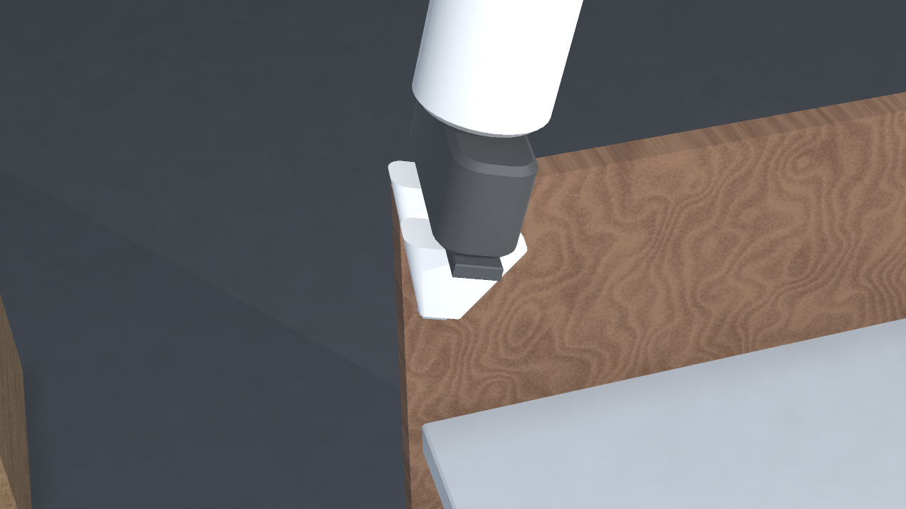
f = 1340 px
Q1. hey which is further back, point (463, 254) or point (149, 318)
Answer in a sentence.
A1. Comparing point (463, 254) with point (149, 318), the object at greater depth is point (149, 318).

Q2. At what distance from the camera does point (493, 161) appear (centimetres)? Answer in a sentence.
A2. The distance from the camera to point (493, 161) comes out to 48 centimeters.

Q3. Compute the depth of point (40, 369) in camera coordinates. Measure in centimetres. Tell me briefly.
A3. The depth at point (40, 369) is 212 centimeters.

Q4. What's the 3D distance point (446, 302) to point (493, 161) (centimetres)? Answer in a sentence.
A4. The real-world distance between point (446, 302) and point (493, 161) is approximately 8 centimeters.

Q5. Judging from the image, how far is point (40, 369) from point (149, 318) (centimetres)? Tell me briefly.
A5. The distance separating point (40, 369) and point (149, 318) is roughly 19 centimeters.

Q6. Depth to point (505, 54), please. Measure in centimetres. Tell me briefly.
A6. In camera coordinates, point (505, 54) has a depth of 47 centimeters.

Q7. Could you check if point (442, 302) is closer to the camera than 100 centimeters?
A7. Yep.

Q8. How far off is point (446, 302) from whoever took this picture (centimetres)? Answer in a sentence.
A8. The distance from the camera to point (446, 302) comes out to 53 centimeters.

